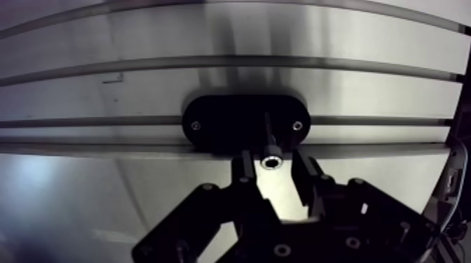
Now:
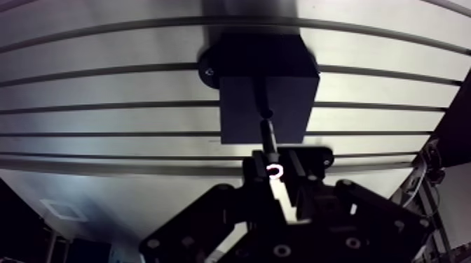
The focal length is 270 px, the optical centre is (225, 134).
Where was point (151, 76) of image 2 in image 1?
out of view
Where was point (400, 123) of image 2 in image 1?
[411, 48]
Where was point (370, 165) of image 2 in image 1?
[382, 146]
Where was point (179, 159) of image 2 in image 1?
[73, 125]
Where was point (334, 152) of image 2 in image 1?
[313, 111]
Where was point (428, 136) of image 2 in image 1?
[459, 85]
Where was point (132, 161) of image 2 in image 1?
[26, 131]
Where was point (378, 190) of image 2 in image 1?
[401, 199]
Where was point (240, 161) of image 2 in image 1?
[155, 130]
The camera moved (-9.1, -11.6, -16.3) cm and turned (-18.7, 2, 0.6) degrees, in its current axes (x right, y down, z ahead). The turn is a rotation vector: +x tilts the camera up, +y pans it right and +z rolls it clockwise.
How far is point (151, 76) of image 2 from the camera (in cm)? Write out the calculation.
Match in image 1: out of view, so can't triangulate
Depth by eye ≈ 26.8 cm
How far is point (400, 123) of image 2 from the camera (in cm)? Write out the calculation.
Match in image 1: (411, 48)
Lens distortion: too large to triangulate
Depth by eye ≈ 31.7 cm
